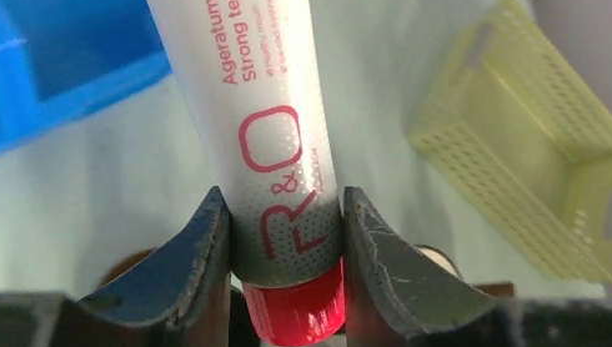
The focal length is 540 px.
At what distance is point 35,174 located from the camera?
372mm

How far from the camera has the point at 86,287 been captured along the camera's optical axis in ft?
1.23

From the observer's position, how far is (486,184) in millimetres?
562

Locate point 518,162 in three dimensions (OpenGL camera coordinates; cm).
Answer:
(26.8, 1.4, -67.9)

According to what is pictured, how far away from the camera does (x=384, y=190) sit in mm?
545

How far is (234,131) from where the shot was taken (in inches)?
4.72

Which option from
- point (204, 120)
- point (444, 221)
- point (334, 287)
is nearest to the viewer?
point (204, 120)

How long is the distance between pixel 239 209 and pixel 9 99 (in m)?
0.24

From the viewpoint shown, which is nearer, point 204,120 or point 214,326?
point 214,326

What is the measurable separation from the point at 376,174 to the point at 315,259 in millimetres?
416

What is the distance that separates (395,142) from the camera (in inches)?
22.43

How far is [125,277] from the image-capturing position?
87 millimetres

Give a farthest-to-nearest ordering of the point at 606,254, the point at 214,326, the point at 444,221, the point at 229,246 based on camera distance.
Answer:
1. the point at 606,254
2. the point at 444,221
3. the point at 229,246
4. the point at 214,326

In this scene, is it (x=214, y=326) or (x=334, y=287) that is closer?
(x=214, y=326)

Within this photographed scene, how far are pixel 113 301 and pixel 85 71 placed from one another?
36.9cm

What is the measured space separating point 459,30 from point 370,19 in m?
0.15

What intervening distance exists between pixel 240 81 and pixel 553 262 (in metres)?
0.59

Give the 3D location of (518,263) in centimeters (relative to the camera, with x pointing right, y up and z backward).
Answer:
(24.7, -10.4, -63.3)

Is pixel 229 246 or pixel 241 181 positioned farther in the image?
pixel 241 181

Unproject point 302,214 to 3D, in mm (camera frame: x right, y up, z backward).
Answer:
(-1, -10, -131)

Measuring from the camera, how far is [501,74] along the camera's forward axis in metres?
0.69

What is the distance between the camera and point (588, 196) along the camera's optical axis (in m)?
0.70

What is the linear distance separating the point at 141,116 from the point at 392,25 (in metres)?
0.33
